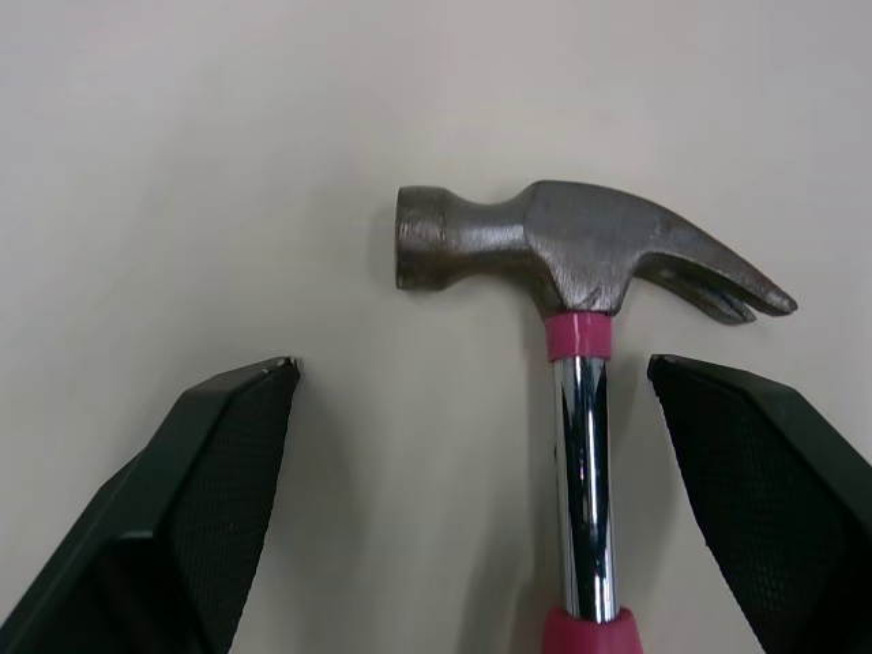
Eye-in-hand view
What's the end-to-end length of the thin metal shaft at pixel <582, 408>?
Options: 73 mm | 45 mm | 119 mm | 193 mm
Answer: 45 mm
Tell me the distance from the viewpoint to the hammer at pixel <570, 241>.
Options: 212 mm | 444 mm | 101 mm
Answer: 101 mm
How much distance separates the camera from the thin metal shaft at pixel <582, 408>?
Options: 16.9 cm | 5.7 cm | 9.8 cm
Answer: 9.8 cm
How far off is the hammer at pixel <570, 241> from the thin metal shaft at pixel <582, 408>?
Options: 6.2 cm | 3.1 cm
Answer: 3.1 cm
